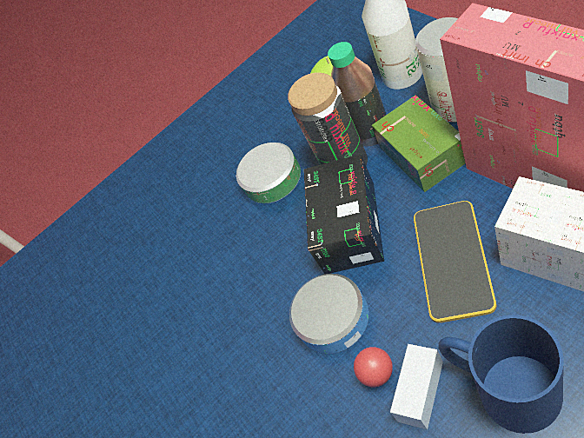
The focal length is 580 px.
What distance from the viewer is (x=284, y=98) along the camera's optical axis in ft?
2.962

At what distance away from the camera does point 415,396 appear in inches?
21.24

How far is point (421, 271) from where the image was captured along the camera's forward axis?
0.650m

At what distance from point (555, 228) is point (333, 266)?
0.832 feet

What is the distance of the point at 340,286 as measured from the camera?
0.638m

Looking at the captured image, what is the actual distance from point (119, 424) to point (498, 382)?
1.413ft

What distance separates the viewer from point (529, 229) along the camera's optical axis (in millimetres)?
542

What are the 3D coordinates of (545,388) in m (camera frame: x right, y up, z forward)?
(0.238, -0.159, 0.530)

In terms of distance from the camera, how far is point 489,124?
1.963ft

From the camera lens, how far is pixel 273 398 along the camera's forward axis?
0.633m

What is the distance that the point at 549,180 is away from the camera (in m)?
0.599

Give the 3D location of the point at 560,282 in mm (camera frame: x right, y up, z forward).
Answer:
(275, -65, 578)

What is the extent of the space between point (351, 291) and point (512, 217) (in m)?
0.186

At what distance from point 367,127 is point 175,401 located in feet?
1.349

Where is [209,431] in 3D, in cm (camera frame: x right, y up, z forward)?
(-8.9, -23.2, 63.9)

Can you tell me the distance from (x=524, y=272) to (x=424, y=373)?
161mm

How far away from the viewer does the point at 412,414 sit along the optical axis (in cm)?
53.2

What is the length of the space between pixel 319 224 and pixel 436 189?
159mm
